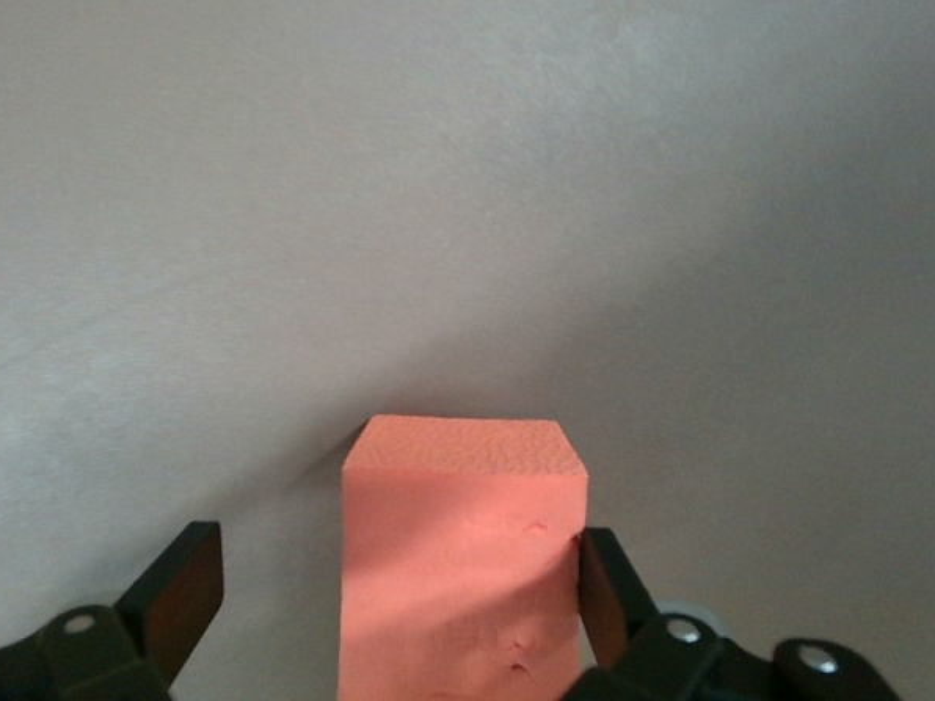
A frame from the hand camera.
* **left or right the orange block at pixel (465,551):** Right
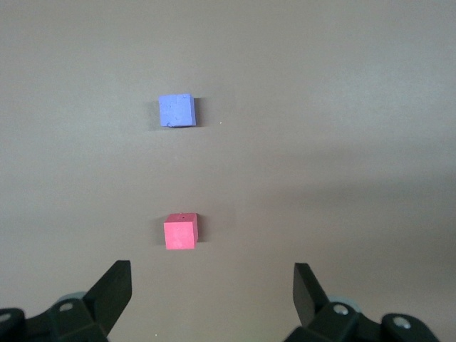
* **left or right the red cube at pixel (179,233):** Left
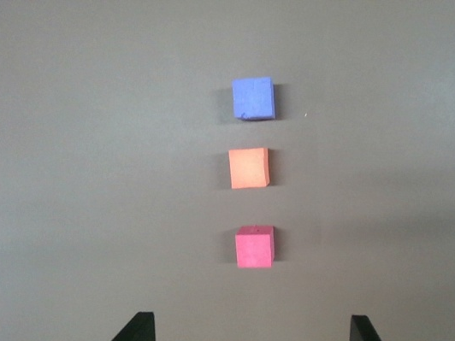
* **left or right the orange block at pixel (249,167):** Left
